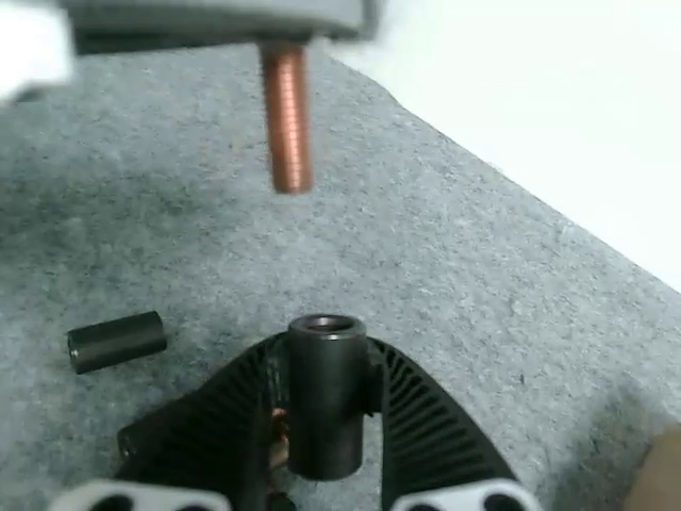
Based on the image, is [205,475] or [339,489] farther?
[339,489]

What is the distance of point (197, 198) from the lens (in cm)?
27.9

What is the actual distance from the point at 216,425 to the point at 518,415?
19.2 centimetres

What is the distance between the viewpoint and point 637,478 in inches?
8.98

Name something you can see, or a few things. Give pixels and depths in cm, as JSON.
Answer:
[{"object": "black cylindrical sleeve", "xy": [327, 416], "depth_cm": 11.0}]

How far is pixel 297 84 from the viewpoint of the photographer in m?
0.100

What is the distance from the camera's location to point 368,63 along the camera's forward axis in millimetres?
492

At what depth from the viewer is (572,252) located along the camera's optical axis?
1.232 feet

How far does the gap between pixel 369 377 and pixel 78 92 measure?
0.306 metres

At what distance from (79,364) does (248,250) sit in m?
0.104

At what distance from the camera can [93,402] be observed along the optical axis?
0.589 feet

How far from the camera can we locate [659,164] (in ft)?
1.205

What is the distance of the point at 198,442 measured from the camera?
0.275ft

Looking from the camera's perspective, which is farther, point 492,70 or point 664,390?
point 492,70

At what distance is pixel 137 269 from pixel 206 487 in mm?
176

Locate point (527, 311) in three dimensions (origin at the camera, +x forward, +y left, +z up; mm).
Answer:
(304, -110, -35)

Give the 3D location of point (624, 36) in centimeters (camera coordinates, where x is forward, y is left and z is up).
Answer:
(35.3, -19.9, 16.1)
